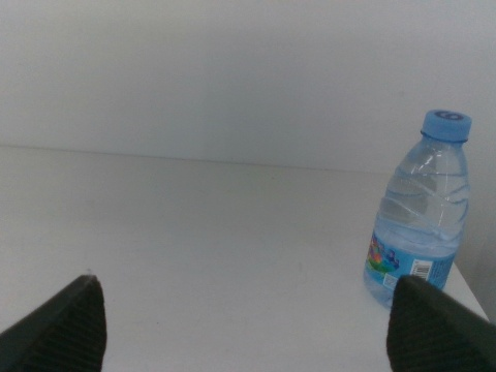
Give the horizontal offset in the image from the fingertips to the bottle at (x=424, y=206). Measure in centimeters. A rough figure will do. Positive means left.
-15
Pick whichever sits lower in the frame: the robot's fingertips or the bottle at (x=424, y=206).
the robot's fingertips
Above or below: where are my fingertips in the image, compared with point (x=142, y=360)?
above
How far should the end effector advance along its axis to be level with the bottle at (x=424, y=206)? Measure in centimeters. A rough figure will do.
23
